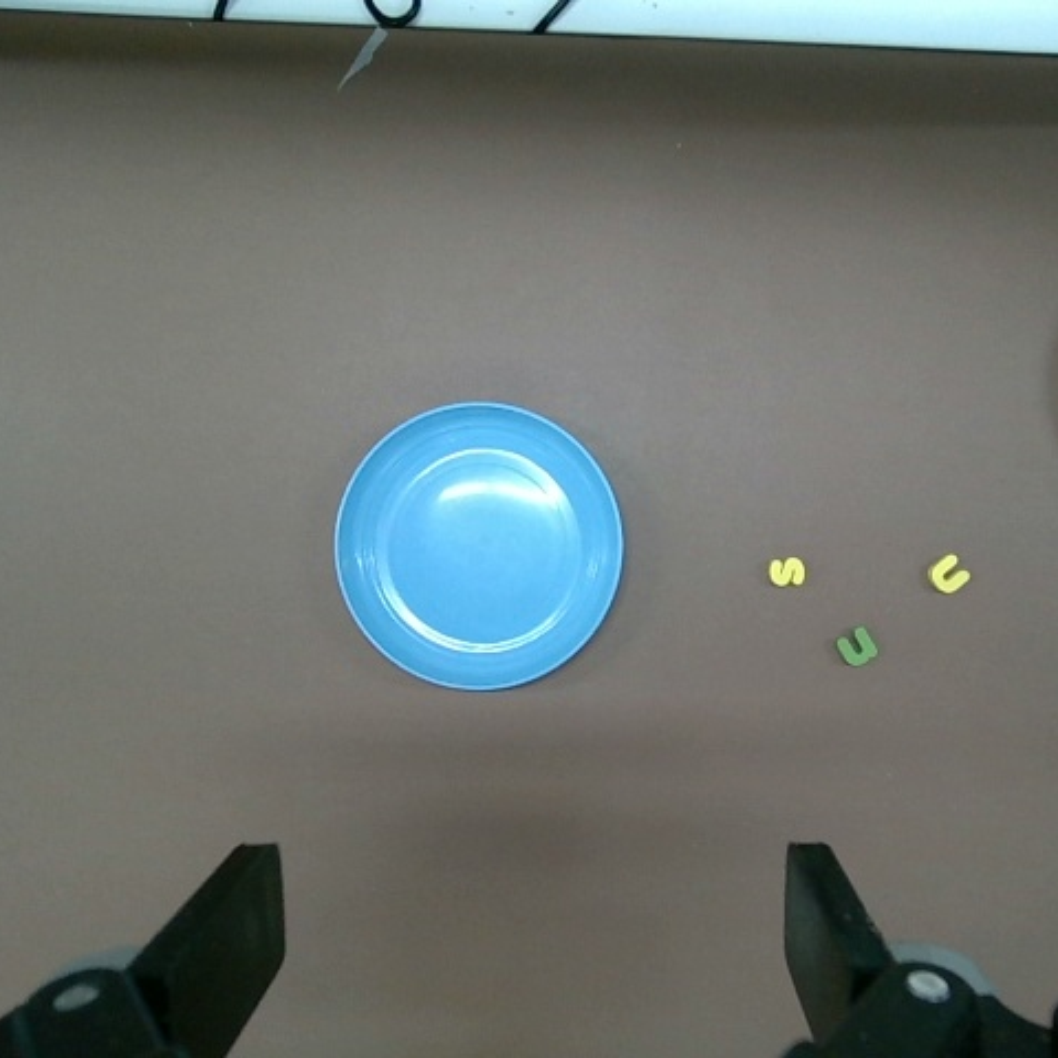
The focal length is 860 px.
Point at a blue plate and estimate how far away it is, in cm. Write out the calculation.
Position in the image: (479, 534)
Opposite edges: (336, 546), (622, 546)
Apparent span = 622 - 336 = 286 px
Real span ≈ 19.6 cm
Distance = focal length * real span / apparent span = 860 * 19.6 / 286 = 58.9 cm
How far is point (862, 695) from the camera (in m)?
0.615
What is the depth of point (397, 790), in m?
0.609
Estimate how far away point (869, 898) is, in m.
0.615
